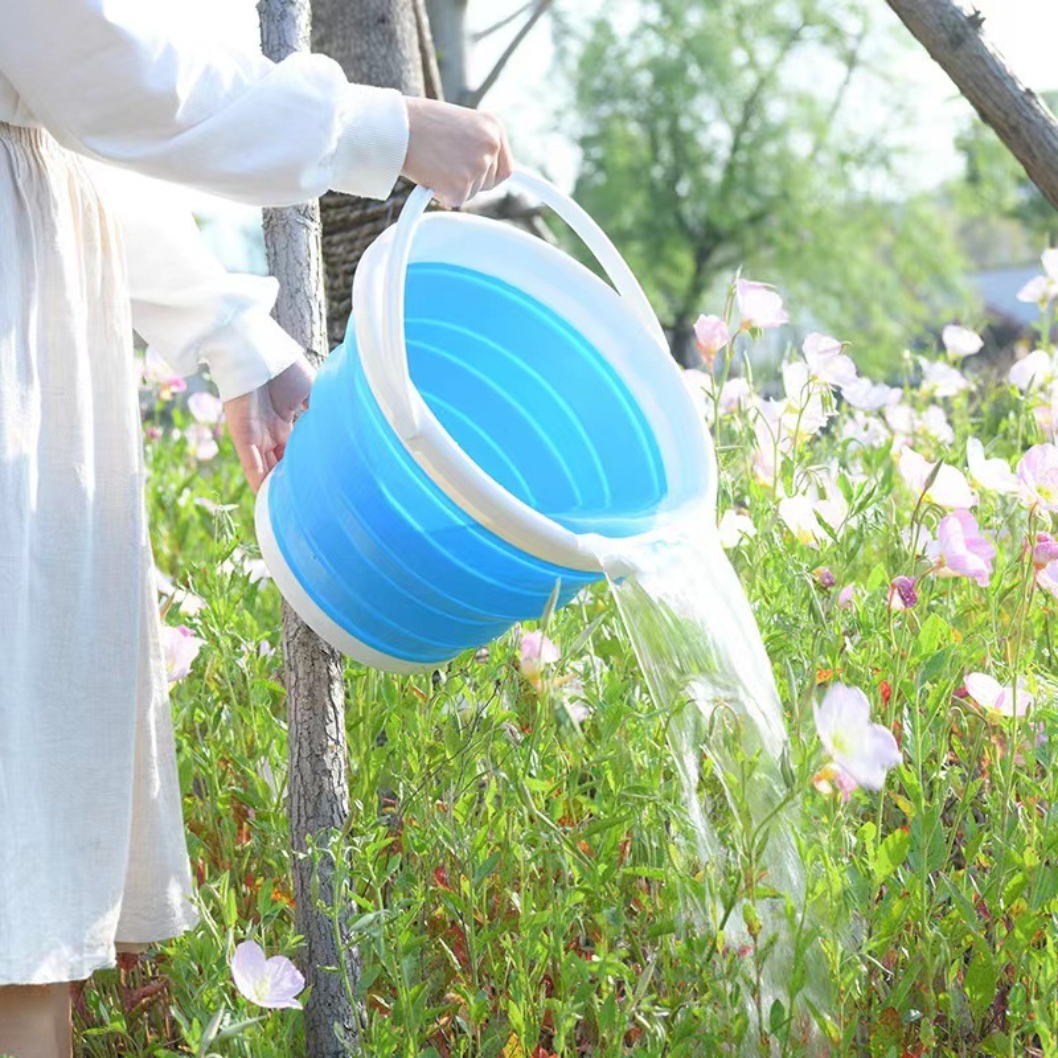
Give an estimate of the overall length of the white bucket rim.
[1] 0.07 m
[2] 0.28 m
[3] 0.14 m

2

